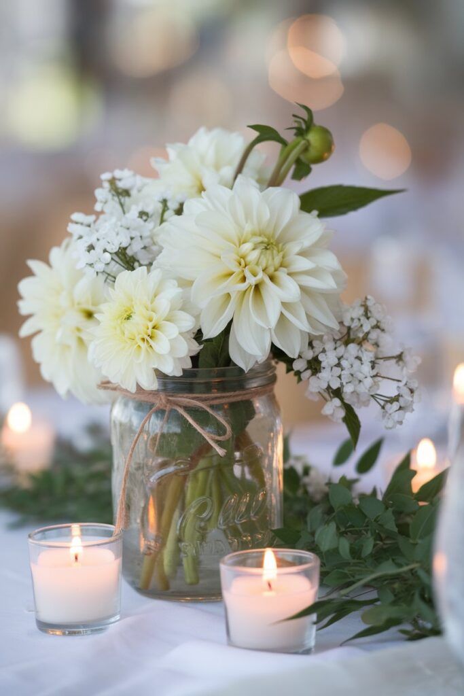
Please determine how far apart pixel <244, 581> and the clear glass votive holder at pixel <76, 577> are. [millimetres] 95
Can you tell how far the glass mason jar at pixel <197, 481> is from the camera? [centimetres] 72.9
